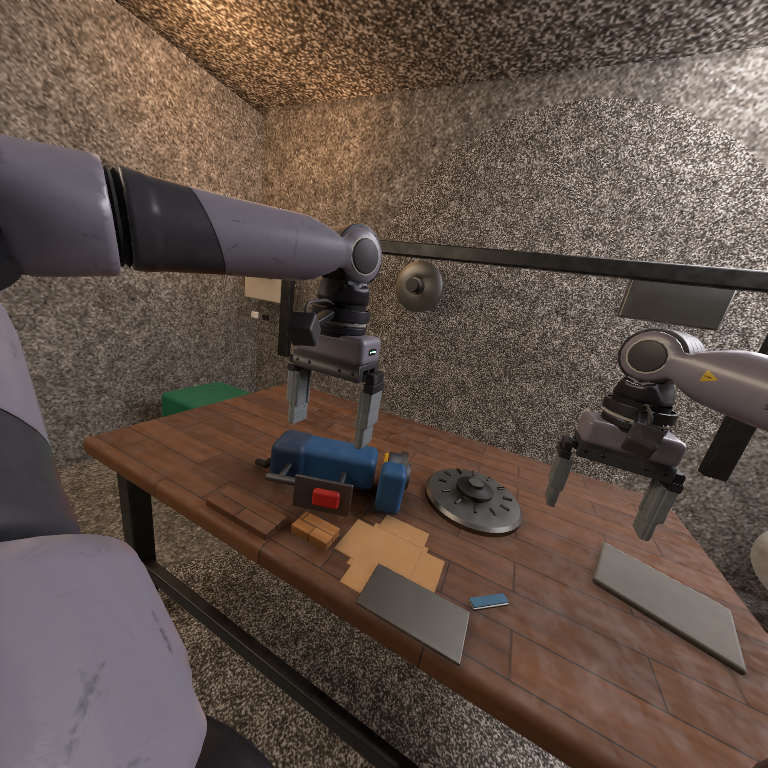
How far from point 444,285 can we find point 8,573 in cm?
207.9

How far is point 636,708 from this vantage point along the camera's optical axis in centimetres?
42.6

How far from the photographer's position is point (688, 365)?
0.963ft

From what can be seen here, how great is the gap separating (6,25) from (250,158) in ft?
3.965

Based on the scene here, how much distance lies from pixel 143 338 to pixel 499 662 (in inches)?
94.19

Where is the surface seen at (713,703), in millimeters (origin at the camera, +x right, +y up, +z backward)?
(497, -482, -447)

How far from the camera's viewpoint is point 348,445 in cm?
80.1

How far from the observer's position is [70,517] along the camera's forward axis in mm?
82

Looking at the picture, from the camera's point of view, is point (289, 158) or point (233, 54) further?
point (289, 158)

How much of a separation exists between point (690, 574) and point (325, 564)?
84.2 centimetres

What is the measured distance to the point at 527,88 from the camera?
1582mm

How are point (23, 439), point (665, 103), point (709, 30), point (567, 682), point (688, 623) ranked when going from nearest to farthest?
point (23, 439) → point (567, 682) → point (688, 623) → point (709, 30) → point (665, 103)

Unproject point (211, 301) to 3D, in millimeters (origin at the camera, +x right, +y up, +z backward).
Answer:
(-1324, 633, -2277)

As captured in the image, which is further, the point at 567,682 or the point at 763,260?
the point at 763,260

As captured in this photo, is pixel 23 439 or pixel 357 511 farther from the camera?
pixel 357 511

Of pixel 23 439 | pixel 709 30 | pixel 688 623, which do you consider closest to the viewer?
pixel 23 439

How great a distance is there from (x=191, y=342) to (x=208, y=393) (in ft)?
1.727

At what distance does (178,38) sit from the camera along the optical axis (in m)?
1.700

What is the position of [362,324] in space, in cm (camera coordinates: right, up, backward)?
(-2.5, 6.9, -34.2)

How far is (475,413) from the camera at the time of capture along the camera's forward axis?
2.036 m

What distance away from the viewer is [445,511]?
2.441ft

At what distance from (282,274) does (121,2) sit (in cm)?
255.5

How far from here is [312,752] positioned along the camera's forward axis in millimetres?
821
